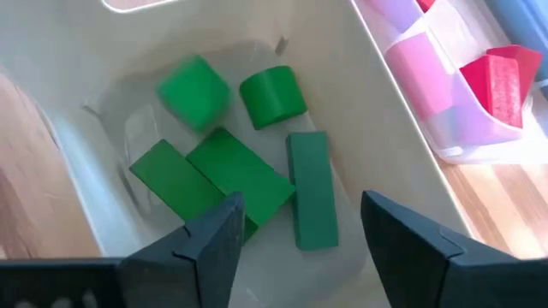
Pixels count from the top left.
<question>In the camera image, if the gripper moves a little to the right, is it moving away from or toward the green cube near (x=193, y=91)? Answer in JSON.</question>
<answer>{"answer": "away from"}</answer>
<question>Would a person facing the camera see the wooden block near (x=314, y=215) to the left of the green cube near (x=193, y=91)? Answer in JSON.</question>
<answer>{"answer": "yes"}</answer>
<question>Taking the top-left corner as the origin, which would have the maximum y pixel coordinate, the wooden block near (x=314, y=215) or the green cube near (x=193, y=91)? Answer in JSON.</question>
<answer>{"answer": "the wooden block"}</answer>
